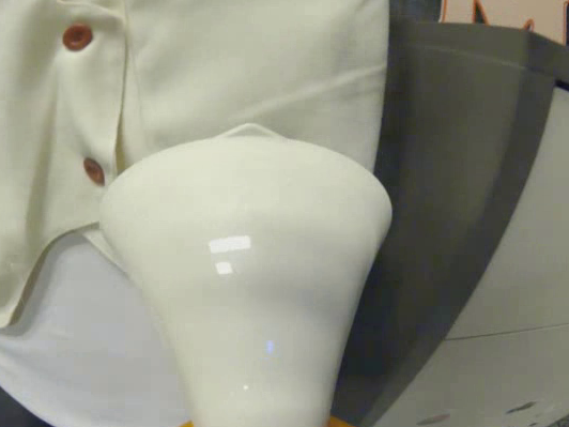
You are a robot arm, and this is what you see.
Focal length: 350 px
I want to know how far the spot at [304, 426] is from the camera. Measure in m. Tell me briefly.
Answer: The depth of the spot at [304, 426] is 0.084 m.
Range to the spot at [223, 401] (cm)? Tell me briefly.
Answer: The spot at [223, 401] appears at a camera distance of 8.5 cm.
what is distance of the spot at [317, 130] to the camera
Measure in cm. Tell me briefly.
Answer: Seen from the camera, the spot at [317, 130] lies at a depth of 11.3 cm.
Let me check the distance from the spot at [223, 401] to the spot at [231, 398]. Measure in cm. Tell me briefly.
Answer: Taking depth into account, the spot at [223, 401] and the spot at [231, 398] are 0.3 cm apart.
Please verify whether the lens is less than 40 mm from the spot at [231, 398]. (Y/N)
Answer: N
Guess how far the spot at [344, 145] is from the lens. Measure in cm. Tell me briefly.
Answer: The estimated depth of the spot at [344, 145] from the camera is 11.6 cm.
